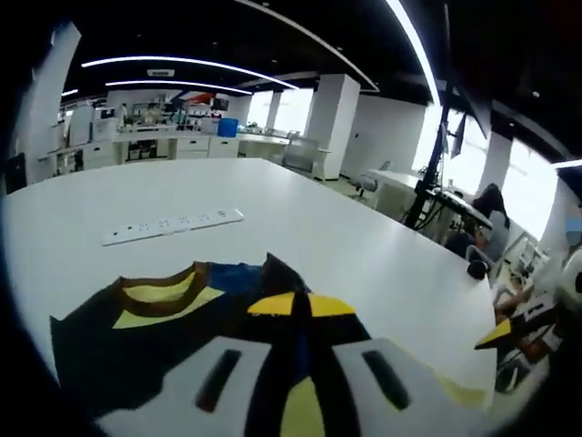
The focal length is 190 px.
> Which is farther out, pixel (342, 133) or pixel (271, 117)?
pixel (271, 117)
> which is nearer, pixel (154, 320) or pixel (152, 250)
pixel (154, 320)
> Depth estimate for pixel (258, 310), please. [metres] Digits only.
0.09
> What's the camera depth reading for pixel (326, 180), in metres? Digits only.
4.51
